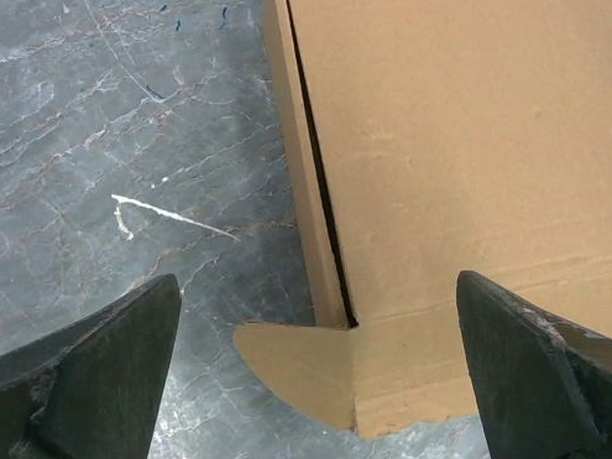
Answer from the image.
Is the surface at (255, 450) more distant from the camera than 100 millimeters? yes
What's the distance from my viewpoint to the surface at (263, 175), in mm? about 265 millimeters
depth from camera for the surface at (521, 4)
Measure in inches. about 9.1 inches
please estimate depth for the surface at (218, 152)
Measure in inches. about 10.4 inches
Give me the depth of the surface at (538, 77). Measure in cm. about 22.2 centimeters
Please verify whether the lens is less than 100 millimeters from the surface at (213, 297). no
